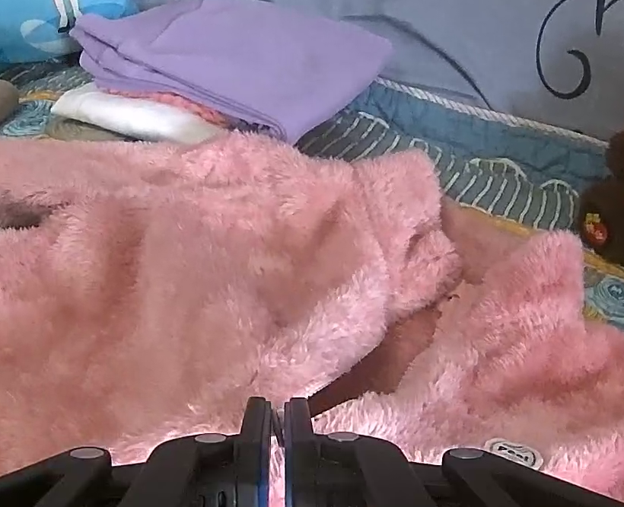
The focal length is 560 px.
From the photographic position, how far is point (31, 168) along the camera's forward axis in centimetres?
32.1

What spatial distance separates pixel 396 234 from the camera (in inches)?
13.99

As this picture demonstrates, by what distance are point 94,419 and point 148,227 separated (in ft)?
0.43

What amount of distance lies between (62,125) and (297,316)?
31.5 centimetres

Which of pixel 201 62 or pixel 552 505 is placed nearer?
pixel 552 505

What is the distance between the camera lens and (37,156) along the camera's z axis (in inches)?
13.16

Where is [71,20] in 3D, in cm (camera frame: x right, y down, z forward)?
(-27.1, -27.0, 56.4)

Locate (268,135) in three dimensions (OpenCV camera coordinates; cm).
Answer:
(-3.2, -8.7, 40.8)

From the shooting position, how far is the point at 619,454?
25.1 cm

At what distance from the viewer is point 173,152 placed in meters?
0.39

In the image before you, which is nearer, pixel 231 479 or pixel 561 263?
pixel 231 479

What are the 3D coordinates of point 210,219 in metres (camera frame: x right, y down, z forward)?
(-0.062, -0.021, 0.339)

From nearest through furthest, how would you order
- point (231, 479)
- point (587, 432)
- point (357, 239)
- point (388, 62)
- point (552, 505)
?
point (552, 505) → point (231, 479) → point (587, 432) → point (357, 239) → point (388, 62)

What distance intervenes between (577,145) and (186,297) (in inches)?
17.94

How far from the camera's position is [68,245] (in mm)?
298

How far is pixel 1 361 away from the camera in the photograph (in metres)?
0.24

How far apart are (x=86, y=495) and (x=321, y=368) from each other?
0.21m

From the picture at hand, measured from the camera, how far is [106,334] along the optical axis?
0.27 metres

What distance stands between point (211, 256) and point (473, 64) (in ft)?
1.29

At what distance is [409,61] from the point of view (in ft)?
1.91

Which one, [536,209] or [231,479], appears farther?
[536,209]

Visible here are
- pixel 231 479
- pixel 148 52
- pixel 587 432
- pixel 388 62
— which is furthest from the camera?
pixel 388 62

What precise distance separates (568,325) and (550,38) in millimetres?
365
